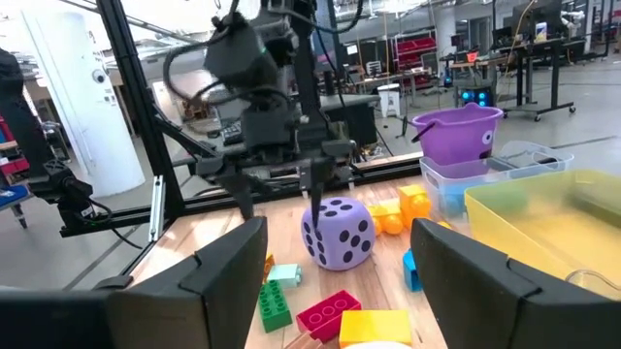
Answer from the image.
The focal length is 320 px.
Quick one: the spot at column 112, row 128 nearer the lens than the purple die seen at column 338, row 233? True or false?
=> false
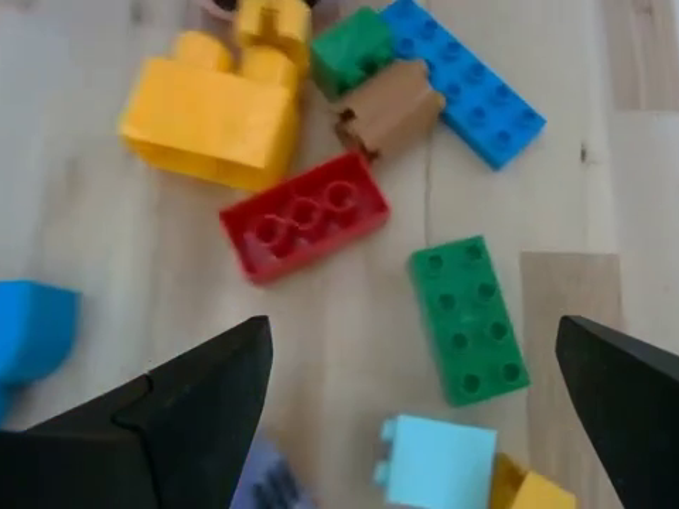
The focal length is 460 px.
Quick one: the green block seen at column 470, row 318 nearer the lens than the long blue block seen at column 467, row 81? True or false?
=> true
